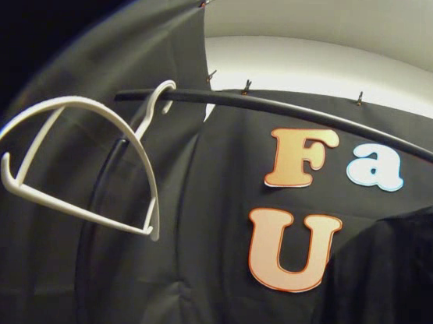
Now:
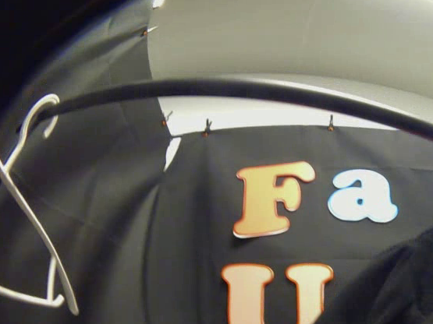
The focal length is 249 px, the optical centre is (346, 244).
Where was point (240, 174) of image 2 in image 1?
[275, 132]
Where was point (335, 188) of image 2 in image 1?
[355, 156]
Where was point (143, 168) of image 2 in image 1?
[187, 118]
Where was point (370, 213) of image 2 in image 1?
[380, 181]
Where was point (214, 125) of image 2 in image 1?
[253, 86]
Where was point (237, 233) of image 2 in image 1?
[267, 182]
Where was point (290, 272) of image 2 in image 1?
[307, 220]
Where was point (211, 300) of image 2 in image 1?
[234, 238]
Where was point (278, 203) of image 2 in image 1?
[304, 162]
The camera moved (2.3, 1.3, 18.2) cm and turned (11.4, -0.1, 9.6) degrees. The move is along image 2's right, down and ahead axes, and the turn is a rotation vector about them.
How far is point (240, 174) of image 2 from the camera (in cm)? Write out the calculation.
In image 1: (275, 132)
Lens distortion: too large to triangulate
Estimated depth ≈ 84.8 cm
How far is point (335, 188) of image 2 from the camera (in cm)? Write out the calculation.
In image 1: (355, 156)
Lens distortion: too large to triangulate
Estimated depth ≈ 85.8 cm
